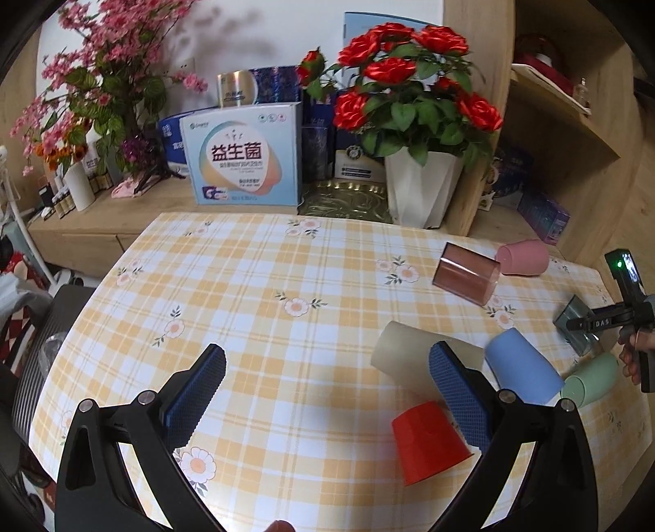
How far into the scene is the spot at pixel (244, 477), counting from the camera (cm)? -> 16.7cm
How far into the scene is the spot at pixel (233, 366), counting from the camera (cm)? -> 25.4cm
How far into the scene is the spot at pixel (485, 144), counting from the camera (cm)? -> 31.3cm
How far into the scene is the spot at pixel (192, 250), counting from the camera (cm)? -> 39.9cm
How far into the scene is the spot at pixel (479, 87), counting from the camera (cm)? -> 30.6cm
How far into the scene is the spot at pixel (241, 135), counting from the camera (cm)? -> 45.6cm
